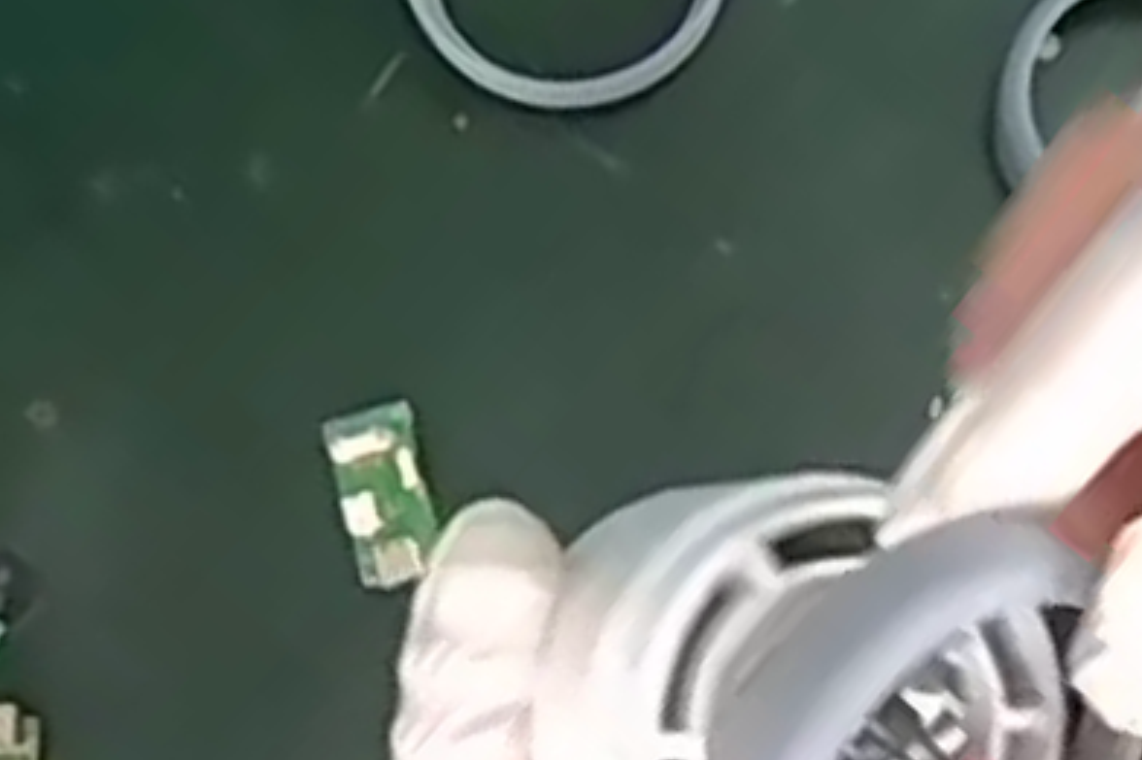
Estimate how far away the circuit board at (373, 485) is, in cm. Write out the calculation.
Edges: (360, 409), (403, 591)
Actual size ≈ 3.3 cm
Size in the image = sqrt((403 - 360)^2 + (591 - 409)^2) = 187 px
Focal length ≈ 2010 px
Distance from the camera = focal length * actual size / size in the image = 2010 * 3.3 / 187 = 35.5 cm
